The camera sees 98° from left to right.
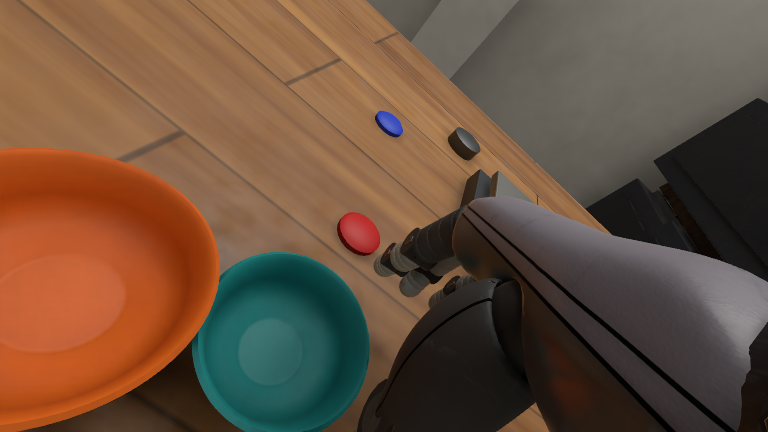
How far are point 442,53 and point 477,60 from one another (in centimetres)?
45.9

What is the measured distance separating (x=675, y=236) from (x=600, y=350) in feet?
6.655

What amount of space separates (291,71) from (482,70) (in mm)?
2321

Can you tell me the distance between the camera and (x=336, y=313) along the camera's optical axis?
19.5 centimetres

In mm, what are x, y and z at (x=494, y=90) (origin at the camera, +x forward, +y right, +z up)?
(2402, 786, 893)

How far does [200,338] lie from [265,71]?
0.878 feet

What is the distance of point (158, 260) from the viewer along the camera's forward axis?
0.537 feet

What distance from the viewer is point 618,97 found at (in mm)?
2191

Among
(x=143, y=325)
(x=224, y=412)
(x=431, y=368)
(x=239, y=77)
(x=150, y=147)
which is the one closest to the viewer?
(x=431, y=368)

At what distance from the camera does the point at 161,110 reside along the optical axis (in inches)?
9.03

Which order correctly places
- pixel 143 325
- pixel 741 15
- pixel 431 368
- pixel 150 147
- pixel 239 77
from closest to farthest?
pixel 431 368 < pixel 143 325 < pixel 150 147 < pixel 239 77 < pixel 741 15

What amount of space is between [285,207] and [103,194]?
10.8cm

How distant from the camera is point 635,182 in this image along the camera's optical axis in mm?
2045

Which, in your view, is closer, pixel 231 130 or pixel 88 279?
pixel 88 279

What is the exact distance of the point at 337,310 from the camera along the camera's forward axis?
19.5 centimetres

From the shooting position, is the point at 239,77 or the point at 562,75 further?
the point at 562,75

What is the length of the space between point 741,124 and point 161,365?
98.17 inches

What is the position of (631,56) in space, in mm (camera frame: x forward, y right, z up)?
(2054, 1507, 971)

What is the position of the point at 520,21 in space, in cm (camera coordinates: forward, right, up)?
(213.2, 86.2, 122.9)

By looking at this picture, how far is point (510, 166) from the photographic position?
0.586 m

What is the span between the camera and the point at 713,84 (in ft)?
6.581

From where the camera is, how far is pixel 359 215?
276mm

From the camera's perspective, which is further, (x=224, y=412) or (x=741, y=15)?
(x=741, y=15)
